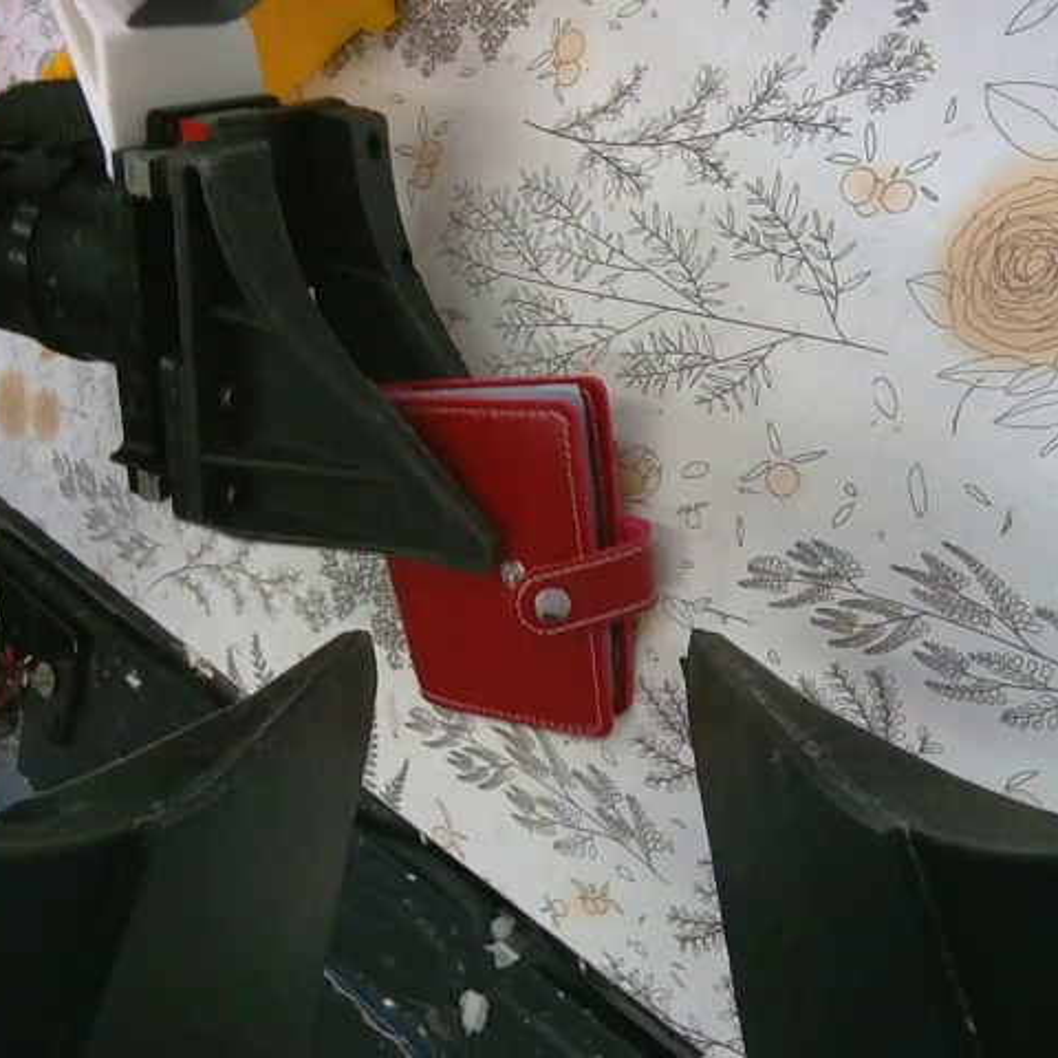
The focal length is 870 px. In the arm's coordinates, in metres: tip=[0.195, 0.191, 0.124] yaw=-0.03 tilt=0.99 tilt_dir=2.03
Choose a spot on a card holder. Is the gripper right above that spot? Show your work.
Card holder: pixel (523, 640)
Spot straight below the gripper: (766, 600)
Offset right in the picture ≈ -0.060 m
Offset up in the picture ≈ -0.013 m
Picture right, in the arm's axes = (cos(yaw), sin(yaw)) = (cos(-0.03), sin(-0.03)) = (1.000, -0.030)
Picture up, in the arm's axes = (-sin(yaw), cos(yaw)) = (0.030, 1.000)
Move = offset right × picture right + offset up × picture up = -0.060 × (1.000, -0.030) + (-0.013) × (0.030, 1.000) = (-0.060, -0.011) m
New position = tip + move = (0.195, 0.191) + (-0.060, -0.011) = (0.135, 0.180) m
Length of the move = √((-0.060)² + (-0.011)²) = 0.061 m
Lined up (within 0.02 m)? 0.061 ≥ 0.02, so no
